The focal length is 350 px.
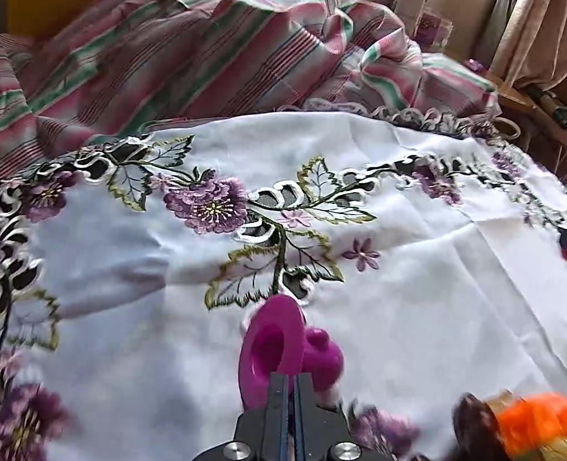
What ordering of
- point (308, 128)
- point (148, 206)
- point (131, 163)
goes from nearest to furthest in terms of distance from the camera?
point (148, 206) < point (131, 163) < point (308, 128)

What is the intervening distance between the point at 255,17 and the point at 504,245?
410mm

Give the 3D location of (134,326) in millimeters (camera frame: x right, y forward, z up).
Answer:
(-85, 176, -52)

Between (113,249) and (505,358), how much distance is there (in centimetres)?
29.3

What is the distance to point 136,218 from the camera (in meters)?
0.234

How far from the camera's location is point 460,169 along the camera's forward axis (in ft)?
1.268

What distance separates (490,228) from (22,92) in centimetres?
63.9

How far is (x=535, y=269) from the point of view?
28.9 cm

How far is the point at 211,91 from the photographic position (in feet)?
1.418

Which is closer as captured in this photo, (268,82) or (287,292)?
(287,292)

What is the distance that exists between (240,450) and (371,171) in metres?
0.301

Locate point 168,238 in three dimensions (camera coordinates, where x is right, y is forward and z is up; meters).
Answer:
(-0.078, 0.226, -0.004)

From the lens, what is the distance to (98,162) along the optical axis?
0.270 meters

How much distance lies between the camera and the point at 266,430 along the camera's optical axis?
7.9 cm

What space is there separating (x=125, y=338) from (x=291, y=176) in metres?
0.192

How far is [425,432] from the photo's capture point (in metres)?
0.161

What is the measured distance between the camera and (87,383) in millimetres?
146

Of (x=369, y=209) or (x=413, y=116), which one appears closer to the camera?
(x=369, y=209)

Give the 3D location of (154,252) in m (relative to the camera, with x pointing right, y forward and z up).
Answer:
(-0.085, 0.215, -0.012)

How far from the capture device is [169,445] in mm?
135

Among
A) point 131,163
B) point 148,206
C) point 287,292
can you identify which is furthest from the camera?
point 131,163

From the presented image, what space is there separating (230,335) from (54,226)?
0.518ft
